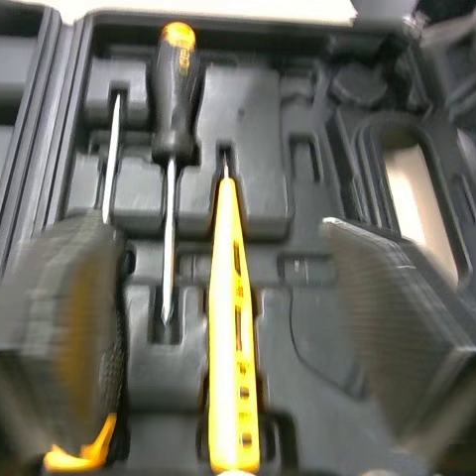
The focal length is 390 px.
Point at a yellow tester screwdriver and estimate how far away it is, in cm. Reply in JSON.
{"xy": [233, 430], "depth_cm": 11.6}
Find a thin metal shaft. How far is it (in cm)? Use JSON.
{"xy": [112, 154], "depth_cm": 16.5}
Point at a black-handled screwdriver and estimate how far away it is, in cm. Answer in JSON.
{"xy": [174, 69], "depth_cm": 18.4}
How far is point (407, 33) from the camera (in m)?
0.202
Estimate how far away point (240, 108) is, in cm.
18.5
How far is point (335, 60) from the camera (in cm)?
20.7
